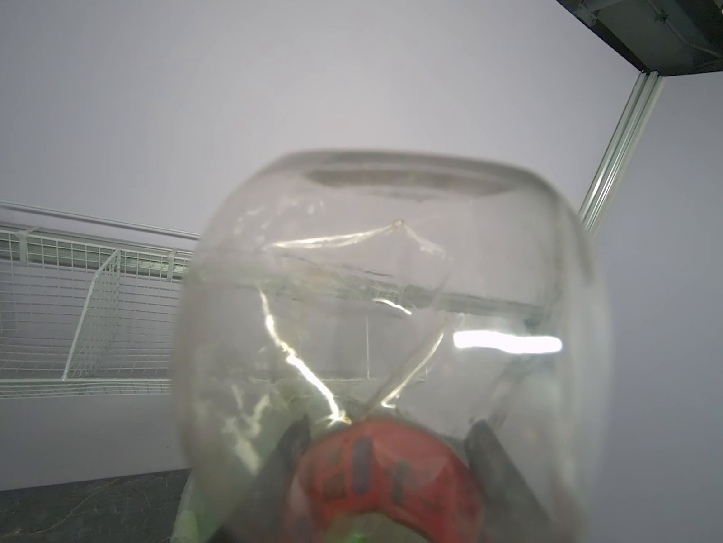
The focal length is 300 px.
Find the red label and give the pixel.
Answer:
(388, 474)

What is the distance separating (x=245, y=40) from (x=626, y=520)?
99.9cm

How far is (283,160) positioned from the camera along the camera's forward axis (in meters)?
0.462

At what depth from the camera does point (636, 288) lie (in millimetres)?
602

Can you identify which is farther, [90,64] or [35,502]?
[35,502]

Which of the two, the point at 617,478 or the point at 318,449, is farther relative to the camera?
the point at 617,478

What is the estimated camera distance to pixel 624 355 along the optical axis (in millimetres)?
603

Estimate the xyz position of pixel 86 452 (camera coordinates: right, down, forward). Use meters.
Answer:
(-0.441, 0.272, 0.528)

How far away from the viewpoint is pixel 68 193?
15.98 inches

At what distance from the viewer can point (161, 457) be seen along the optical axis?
1.885 feet

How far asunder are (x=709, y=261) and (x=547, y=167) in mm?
322

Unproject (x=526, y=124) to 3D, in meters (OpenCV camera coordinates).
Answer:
(0.329, -0.272, 0.580)

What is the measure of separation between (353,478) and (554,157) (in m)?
0.742

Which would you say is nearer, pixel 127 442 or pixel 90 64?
pixel 90 64

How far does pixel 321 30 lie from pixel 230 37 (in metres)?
0.121

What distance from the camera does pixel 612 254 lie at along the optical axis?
652 millimetres

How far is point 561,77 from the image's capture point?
1.863ft

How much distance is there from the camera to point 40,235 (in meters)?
0.399
